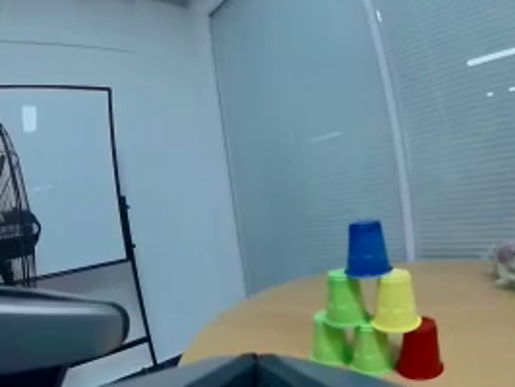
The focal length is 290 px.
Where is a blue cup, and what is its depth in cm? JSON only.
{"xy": [368, 258], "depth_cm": 39.9}
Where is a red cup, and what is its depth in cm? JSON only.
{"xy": [421, 345], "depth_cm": 36.1}
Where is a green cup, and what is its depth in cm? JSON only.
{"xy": [343, 314], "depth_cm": 42.1}
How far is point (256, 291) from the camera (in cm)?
178.1
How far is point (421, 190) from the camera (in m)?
1.009
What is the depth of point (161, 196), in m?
1.730
